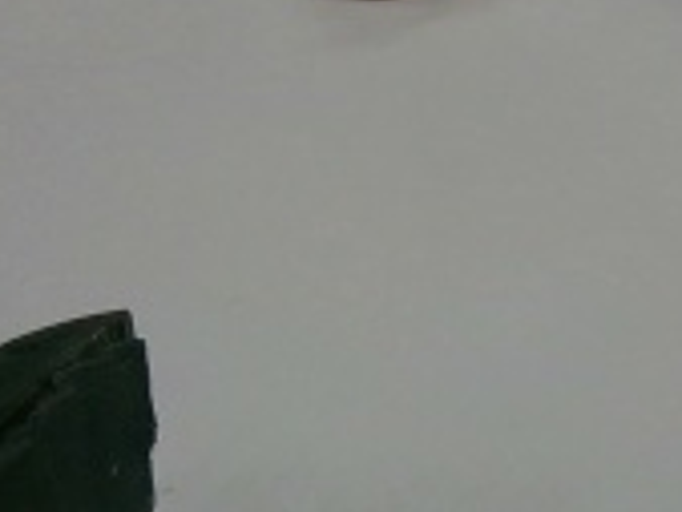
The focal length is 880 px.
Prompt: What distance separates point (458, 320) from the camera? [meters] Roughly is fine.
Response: 0.23 meters

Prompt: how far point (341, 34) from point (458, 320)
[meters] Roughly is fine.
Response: 0.19 meters

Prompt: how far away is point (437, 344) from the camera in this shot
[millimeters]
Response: 219 millimeters

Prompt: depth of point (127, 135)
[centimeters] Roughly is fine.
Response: 29 centimeters

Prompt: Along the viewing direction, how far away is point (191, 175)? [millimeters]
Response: 277 millimeters

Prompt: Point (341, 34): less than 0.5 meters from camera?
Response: yes

